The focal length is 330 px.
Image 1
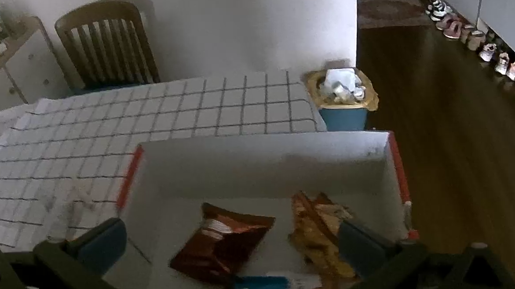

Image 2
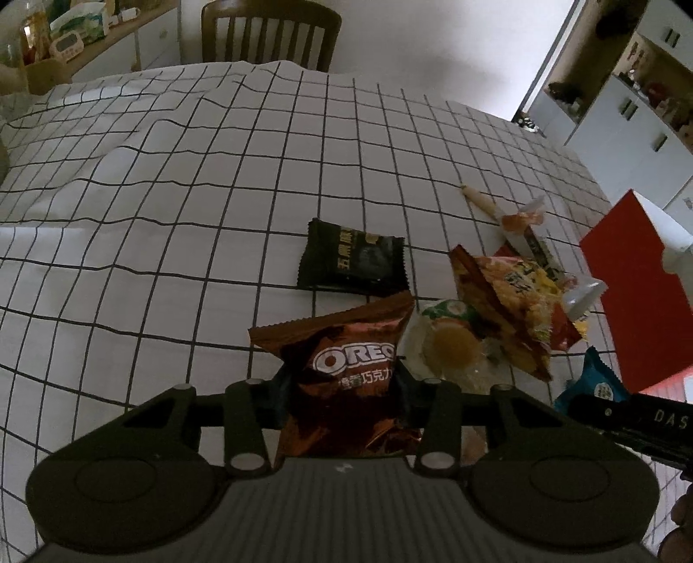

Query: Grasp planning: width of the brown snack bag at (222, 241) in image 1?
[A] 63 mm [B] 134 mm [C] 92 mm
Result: A
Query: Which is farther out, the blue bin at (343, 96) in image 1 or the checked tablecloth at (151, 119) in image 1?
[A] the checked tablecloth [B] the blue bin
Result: B
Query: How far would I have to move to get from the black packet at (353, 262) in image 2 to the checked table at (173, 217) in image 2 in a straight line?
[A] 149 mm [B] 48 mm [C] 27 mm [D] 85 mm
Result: A
